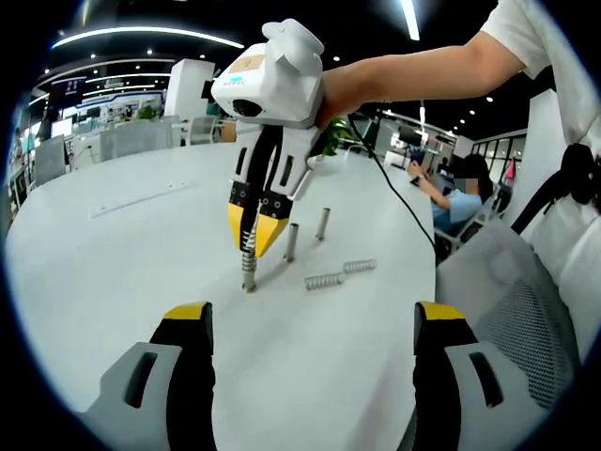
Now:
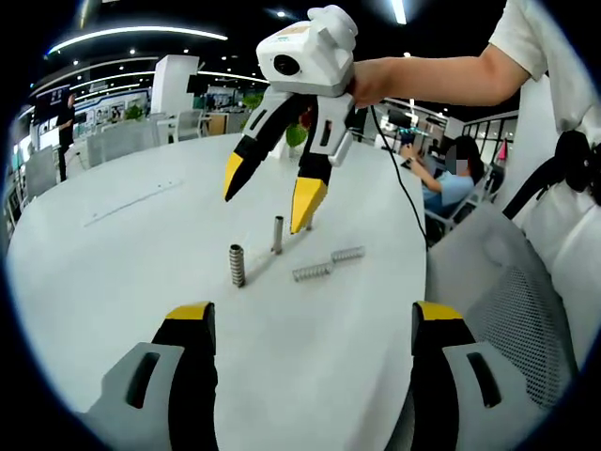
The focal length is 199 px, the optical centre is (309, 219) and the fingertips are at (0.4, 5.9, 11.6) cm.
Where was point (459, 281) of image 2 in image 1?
[467, 295]
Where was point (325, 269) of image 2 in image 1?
[337, 279]
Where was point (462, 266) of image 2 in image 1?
[470, 280]
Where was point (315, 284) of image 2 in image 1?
[326, 293]
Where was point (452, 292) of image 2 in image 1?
[459, 306]
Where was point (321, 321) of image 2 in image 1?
[331, 330]
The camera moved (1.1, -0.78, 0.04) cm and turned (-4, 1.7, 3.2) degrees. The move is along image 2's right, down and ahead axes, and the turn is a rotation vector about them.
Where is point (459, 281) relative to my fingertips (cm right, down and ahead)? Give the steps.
In image 1: (467, 295)
Lens distortion: too large to triangulate
Depth by eye ~ 22.6 cm
Right of the camera ~ 22.6 cm
Down from the camera ~ 9.3 cm
From the fingertips = (right, down, depth) - fingertips = (22.6, 9.3, 22.6) - (0.4, 5.9, 11.6) = (22.2, 3.4, 11.0) cm
Between the fingers? no
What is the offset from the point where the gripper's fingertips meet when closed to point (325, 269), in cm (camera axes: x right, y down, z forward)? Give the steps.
In image 1: (337, 279)
Lens distortion: small
With the camera's turn undone = (337, 279) rotated by (4, -1.7, -3.2) degrees = (333, 262)
Parallax in x = 333 - 325 = 8 px, too small to triangulate
Depth by eye ~ 26.8 cm
Right of the camera = (x - centre x) * depth / focal length = (325 - 309) * 26.8 / 199 = 2.2 cm
Down from the camera = (y - centre y) * depth / focal length = (269 - 219) * 26.8 / 199 = 6.7 cm
From the fingertips = (right, down, depth) - fingertips = (2.2, 6.7, 26.8) - (0.4, 5.9, 11.6) = (1.8, 0.8, 15.2) cm
Between the fingers? no
